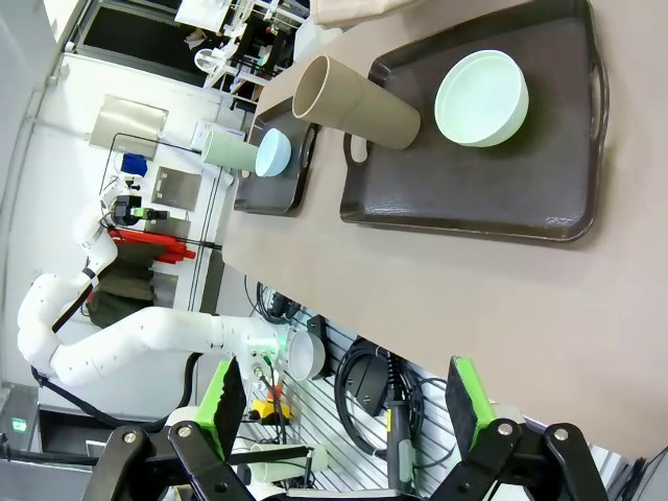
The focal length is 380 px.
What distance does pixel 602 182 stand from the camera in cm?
28.3

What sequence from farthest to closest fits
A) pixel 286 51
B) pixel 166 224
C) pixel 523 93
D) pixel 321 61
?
pixel 166 224 > pixel 286 51 > pixel 321 61 > pixel 523 93

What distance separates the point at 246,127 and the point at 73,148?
220.0 cm

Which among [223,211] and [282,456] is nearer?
[282,456]

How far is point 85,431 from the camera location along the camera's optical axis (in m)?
3.821

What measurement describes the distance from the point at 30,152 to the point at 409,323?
15.407 feet

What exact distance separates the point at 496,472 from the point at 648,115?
0.350m

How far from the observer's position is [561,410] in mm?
282

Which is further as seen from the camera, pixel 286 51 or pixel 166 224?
pixel 166 224

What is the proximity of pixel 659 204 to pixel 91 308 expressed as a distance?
4902 millimetres

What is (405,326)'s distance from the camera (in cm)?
47.1

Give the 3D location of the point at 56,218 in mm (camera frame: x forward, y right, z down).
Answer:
(3527, -3213, -442)

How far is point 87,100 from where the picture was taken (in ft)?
11.427

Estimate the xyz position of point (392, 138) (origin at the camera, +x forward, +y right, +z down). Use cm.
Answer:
(49.4, 7.8, -16.1)

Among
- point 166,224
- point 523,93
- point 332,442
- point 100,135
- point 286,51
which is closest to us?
point 523,93

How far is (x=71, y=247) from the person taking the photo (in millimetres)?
3682

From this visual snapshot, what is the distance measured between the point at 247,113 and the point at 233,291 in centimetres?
231.9

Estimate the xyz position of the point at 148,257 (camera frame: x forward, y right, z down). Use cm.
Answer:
(403.3, -216.3, 0.3)

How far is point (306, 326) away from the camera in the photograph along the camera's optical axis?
0.949 m

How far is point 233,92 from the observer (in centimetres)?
339.8

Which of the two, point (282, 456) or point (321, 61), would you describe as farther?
point (282, 456)

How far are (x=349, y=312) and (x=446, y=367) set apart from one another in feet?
0.667

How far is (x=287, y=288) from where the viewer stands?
2.475 ft
